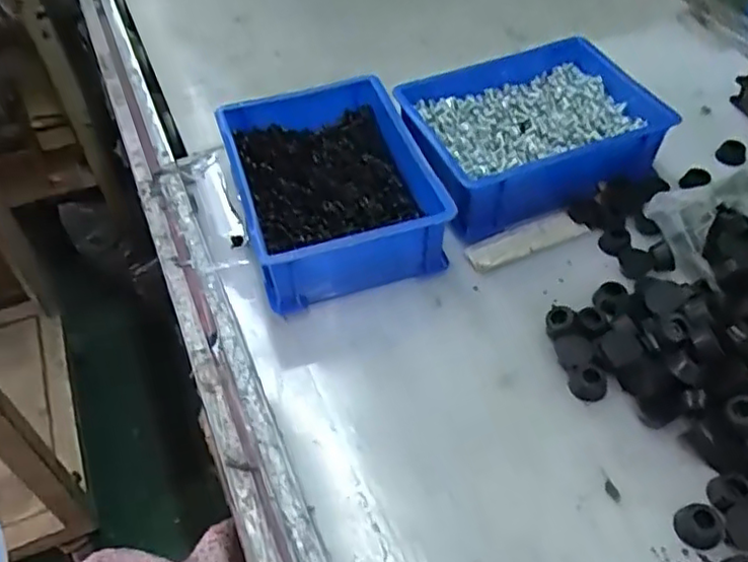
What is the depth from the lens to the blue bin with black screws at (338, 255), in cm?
54.8
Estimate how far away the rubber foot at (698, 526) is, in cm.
38.7
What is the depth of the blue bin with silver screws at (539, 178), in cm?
59.3
